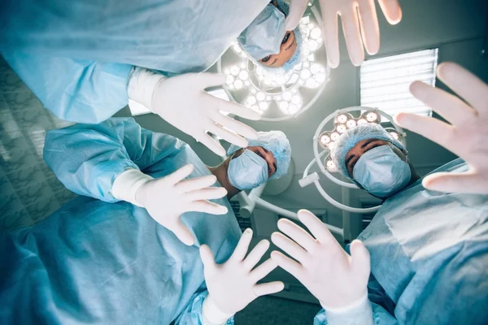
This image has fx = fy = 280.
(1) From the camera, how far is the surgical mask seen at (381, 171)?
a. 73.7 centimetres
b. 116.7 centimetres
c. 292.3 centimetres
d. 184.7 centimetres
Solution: a
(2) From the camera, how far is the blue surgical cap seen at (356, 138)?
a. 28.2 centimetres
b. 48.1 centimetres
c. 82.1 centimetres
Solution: c
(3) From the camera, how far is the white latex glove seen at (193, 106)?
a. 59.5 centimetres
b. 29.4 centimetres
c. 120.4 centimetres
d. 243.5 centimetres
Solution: a
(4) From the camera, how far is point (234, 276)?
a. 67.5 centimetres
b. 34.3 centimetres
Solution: a
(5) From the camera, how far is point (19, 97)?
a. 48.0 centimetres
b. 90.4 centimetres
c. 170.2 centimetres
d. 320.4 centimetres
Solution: b
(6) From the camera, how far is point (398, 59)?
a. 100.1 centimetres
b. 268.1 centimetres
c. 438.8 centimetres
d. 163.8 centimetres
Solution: a
